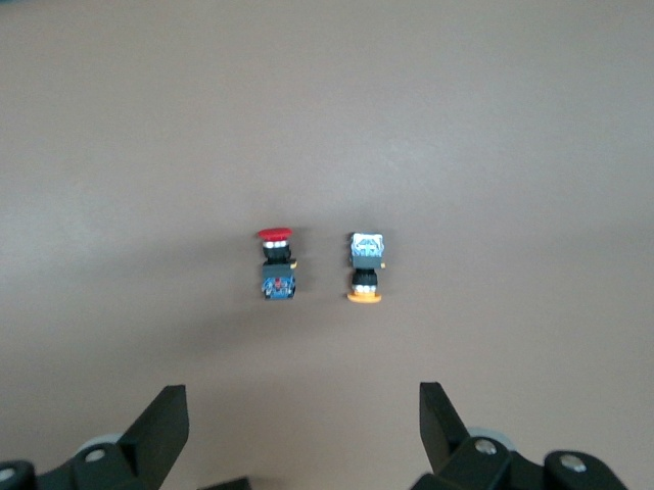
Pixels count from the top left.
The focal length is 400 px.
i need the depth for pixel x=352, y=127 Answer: The estimated depth of pixel x=352, y=127 from the camera is 45 cm.
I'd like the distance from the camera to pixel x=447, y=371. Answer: In camera coordinates, pixel x=447, y=371 has a depth of 48 cm.
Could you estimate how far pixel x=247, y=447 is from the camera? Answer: In camera coordinates, pixel x=247, y=447 has a depth of 49 cm.
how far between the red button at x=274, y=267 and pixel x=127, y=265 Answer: Between the red button at x=274, y=267 and pixel x=127, y=265, the distance is 18 cm.
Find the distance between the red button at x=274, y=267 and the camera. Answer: The camera is separated from the red button at x=274, y=267 by 44 cm.
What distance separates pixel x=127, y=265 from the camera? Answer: The depth of pixel x=127, y=265 is 46 cm.
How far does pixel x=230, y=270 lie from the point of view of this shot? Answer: From the viewpoint of this photo, pixel x=230, y=270 is 47 cm away.
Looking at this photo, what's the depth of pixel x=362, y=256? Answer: From the lens, pixel x=362, y=256 is about 44 cm away.
